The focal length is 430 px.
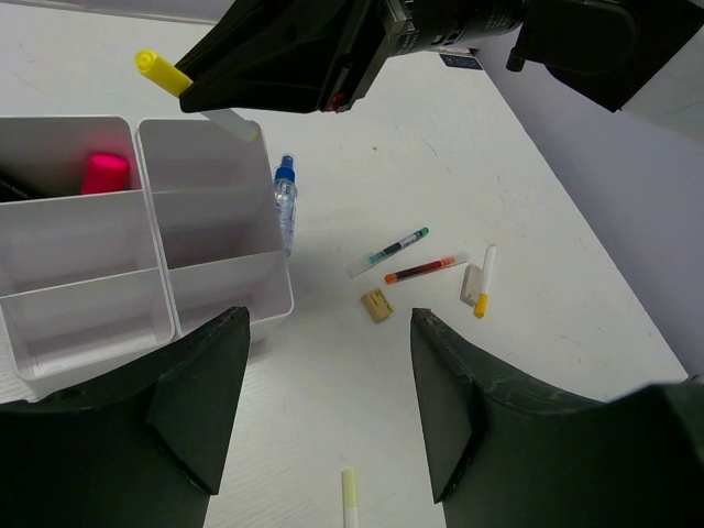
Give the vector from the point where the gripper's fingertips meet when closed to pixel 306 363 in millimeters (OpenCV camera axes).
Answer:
(-31, 75, 268)

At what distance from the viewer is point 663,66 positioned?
0.714 feet

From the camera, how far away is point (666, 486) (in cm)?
3.5

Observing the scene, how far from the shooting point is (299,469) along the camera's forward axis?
0.37 metres

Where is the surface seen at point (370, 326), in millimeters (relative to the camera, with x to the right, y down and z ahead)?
(29, 63, 468)

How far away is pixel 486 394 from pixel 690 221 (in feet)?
2.67

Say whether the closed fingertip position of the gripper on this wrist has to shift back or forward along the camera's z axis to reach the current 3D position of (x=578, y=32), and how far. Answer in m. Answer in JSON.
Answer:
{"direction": "forward", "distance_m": 0.065}

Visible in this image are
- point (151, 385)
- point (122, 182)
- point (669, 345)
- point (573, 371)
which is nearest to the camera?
point (151, 385)

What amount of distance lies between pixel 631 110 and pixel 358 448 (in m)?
0.34

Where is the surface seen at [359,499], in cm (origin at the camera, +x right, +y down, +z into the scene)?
(1.4, 20.5, 38.0)

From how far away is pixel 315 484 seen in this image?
0.37m

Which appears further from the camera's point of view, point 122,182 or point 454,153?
point 454,153

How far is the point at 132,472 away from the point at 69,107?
0.48 m

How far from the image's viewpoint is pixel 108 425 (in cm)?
6.3

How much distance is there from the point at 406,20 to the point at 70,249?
287 millimetres

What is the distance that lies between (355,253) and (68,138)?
0.994 ft

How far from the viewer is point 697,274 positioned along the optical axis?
0.69m

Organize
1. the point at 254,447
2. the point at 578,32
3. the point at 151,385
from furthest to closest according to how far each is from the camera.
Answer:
the point at 254,447 > the point at 578,32 > the point at 151,385

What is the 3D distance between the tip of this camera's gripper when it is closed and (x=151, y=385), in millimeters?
76

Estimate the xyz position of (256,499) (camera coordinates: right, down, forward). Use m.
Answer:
(-0.070, 0.187, 0.346)

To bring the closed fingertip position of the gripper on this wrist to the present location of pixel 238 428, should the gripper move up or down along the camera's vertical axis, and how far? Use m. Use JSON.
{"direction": "down", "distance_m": 0.119}

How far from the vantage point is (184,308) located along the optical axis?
1.254ft

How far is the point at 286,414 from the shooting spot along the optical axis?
38.7 centimetres

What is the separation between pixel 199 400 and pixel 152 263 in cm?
24.4

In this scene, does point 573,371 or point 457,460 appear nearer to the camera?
point 457,460

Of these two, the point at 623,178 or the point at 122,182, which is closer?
the point at 122,182

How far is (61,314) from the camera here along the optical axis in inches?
11.93
